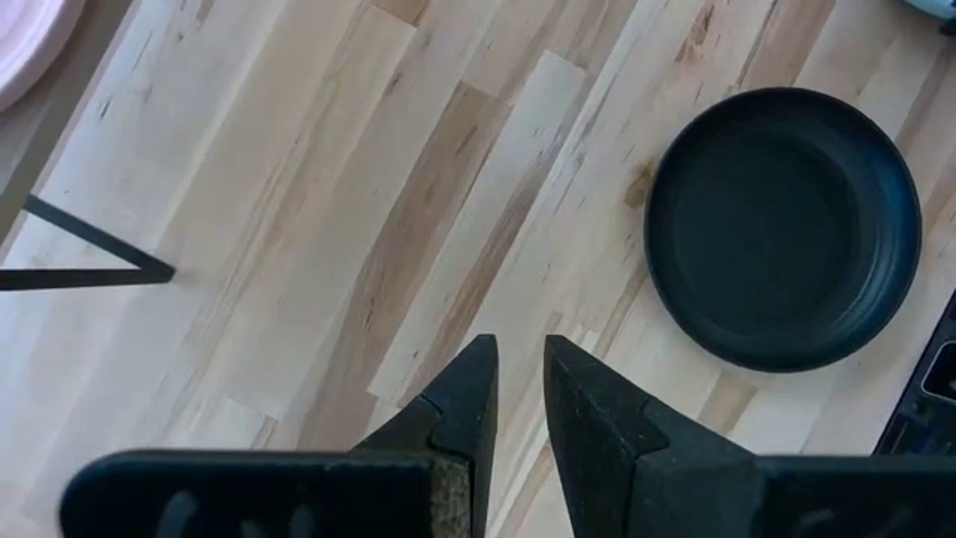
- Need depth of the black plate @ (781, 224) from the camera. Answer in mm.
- 353 millimetres
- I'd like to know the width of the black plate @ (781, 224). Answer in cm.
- 19.5 centimetres
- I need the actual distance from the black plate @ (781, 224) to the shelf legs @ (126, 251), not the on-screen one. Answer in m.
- 0.472 metres
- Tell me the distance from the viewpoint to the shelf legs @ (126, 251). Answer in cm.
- 33.7 centimetres
